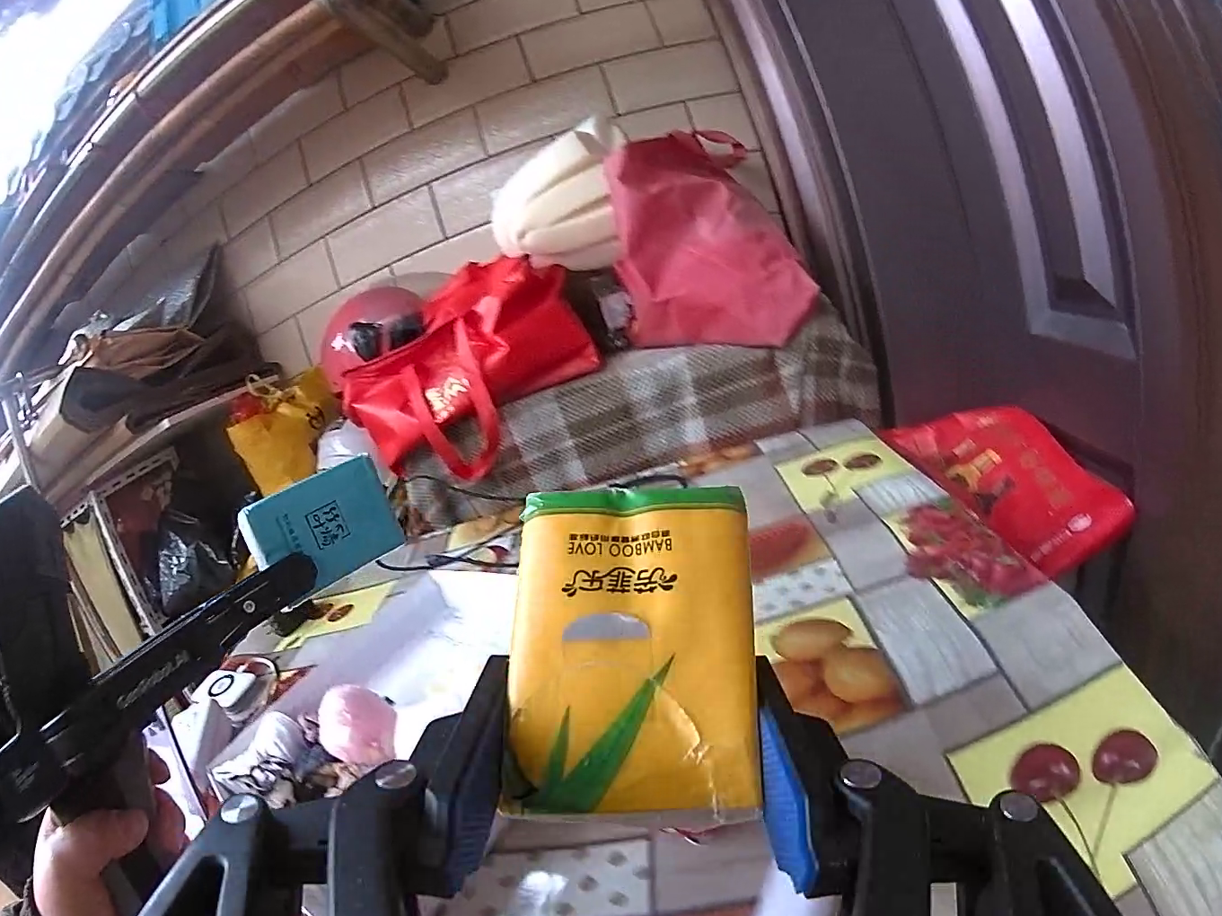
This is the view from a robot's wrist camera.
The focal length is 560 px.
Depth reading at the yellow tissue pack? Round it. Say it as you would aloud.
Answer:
ten centimetres
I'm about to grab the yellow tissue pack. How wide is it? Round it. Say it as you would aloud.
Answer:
five centimetres
